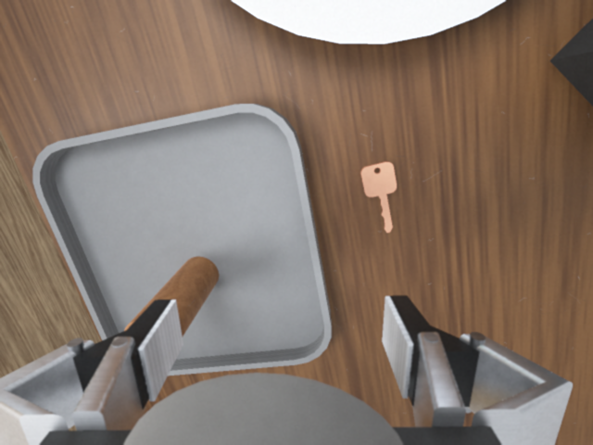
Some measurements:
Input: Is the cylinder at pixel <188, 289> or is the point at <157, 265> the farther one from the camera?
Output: Farther: the point at <157, 265>
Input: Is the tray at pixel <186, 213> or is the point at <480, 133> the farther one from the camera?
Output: Farther: the tray at pixel <186, 213>
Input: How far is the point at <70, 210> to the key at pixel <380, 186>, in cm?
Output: 21.3 cm
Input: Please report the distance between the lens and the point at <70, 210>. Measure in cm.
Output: That's 22.7 cm.
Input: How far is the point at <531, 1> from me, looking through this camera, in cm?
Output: Depth: 16.7 cm.
